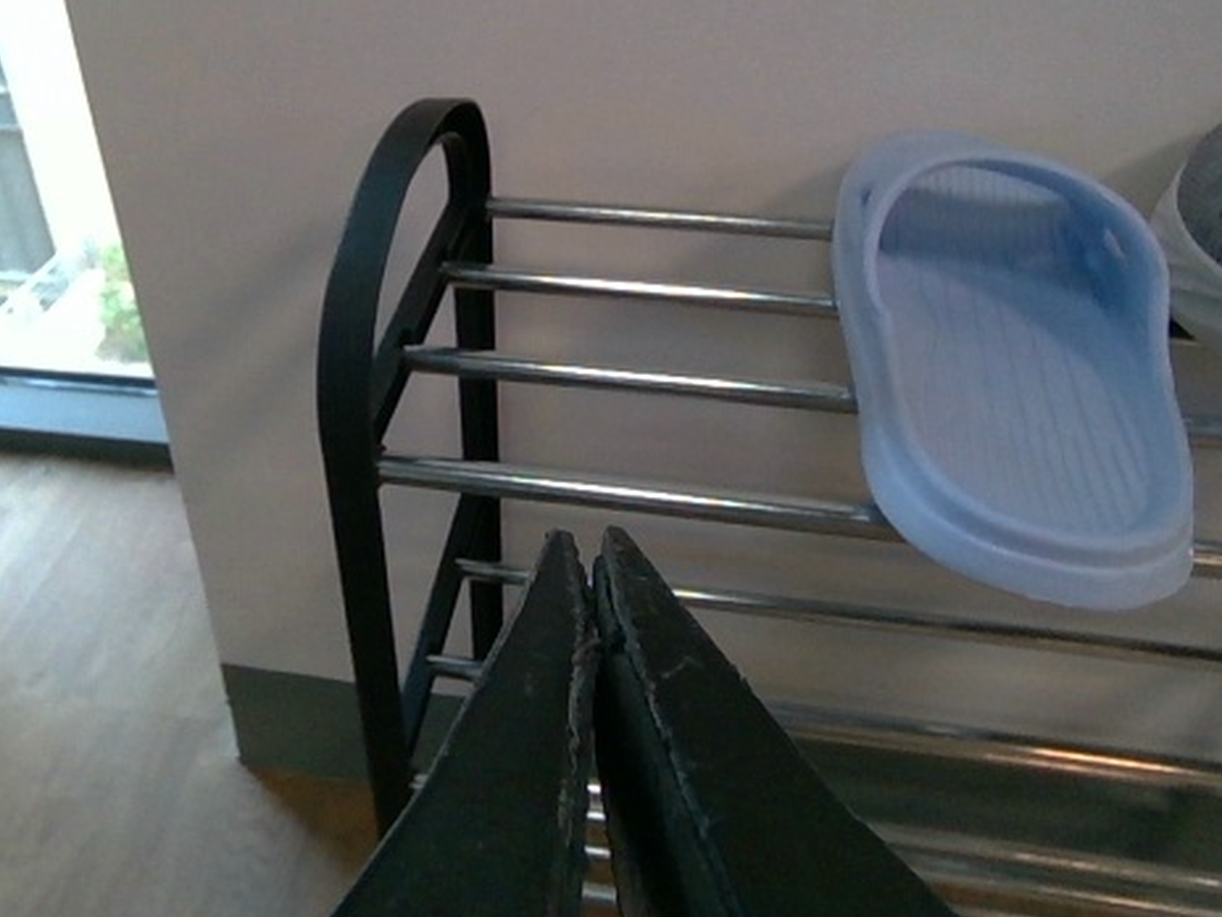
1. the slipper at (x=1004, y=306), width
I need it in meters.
0.093 m
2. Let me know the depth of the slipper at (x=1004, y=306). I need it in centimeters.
35.0 cm
